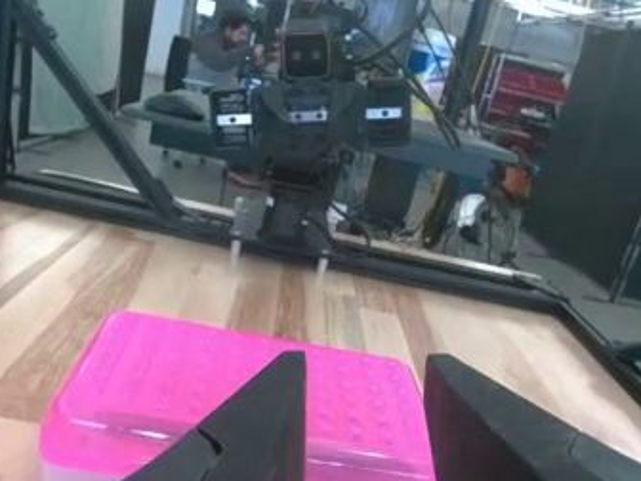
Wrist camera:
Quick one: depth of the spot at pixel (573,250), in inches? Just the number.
163.7
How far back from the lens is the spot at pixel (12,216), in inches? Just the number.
27.0
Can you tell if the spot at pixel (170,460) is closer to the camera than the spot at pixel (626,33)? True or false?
True
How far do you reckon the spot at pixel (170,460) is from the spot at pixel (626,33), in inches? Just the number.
183.0
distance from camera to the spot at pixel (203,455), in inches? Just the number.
2.6
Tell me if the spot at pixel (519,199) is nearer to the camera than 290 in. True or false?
True
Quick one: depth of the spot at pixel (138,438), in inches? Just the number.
11.4
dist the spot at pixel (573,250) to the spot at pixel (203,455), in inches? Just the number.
174.3
